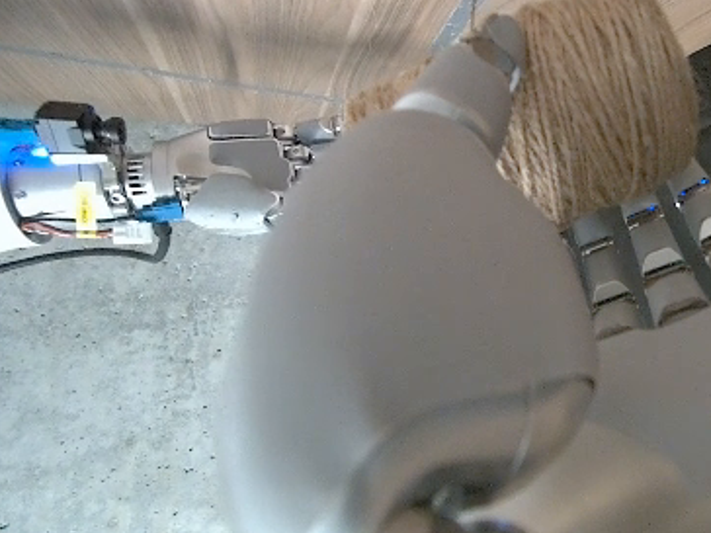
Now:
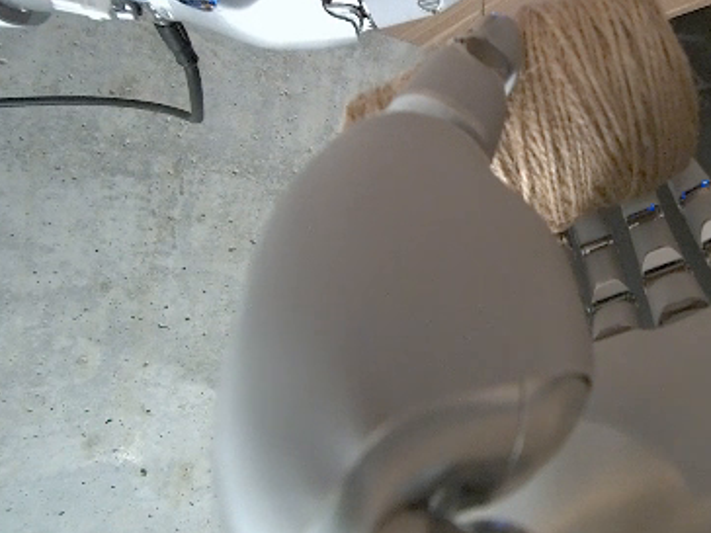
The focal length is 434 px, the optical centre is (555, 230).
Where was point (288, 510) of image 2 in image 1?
on the gripper
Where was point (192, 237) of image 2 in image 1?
[210, 374]
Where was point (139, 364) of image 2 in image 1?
[169, 514]
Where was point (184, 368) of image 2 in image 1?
[214, 508]
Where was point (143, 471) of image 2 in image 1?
out of view
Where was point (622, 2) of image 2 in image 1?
moved
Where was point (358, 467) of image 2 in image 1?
on the gripper
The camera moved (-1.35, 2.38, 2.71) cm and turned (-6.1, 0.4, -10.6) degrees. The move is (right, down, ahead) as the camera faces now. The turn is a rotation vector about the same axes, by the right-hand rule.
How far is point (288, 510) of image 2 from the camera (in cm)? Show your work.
Match in image 1: it moves with the camera, so can't triangulate
Depth ~ 4.1 cm
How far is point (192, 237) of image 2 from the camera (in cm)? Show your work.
Match in image 1: (210, 374)
Lens distortion: small, but non-square pixels can throw off triangulation
Depth ~ 69.2 cm
